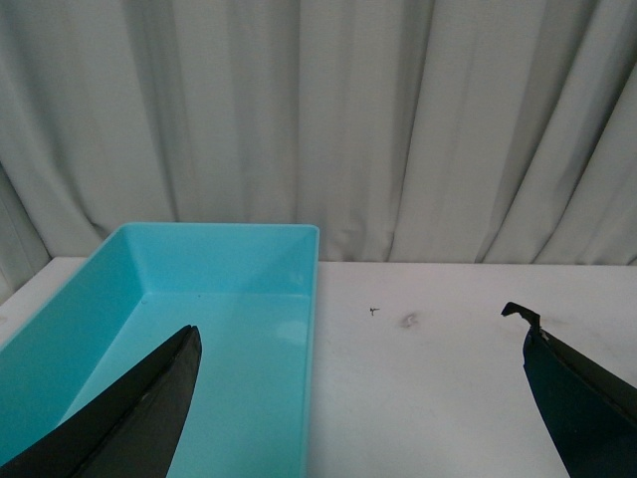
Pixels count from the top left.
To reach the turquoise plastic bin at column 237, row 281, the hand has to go left.
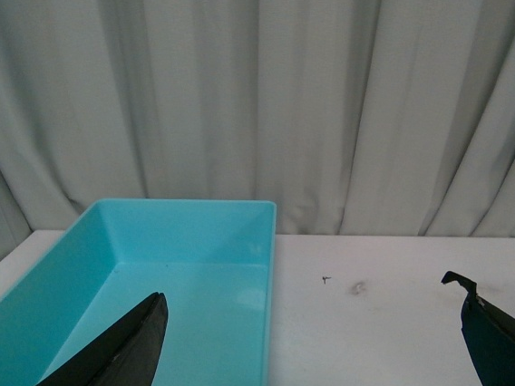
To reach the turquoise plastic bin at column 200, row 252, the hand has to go left.
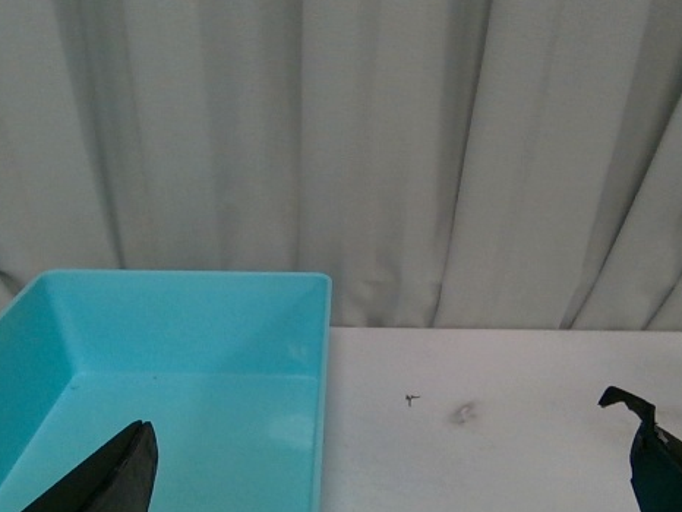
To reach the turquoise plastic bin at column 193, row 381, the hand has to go left.
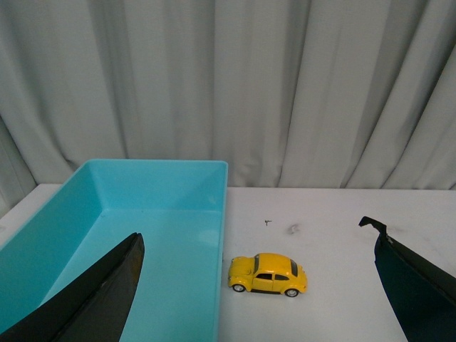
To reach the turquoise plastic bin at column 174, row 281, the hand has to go left.
